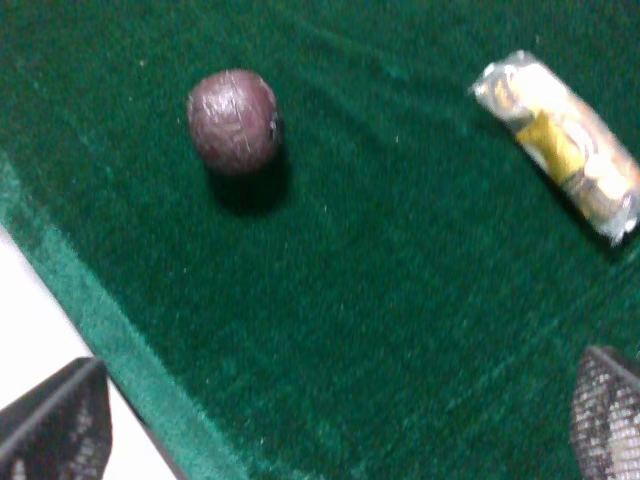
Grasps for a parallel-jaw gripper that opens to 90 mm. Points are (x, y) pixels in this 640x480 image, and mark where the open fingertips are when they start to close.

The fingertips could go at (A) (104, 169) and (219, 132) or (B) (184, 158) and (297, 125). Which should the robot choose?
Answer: B

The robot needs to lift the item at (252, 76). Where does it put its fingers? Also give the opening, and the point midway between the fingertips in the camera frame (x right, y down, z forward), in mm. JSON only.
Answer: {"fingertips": [[176, 148], [299, 119]], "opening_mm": 75, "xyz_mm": [-49, -63, 360]}

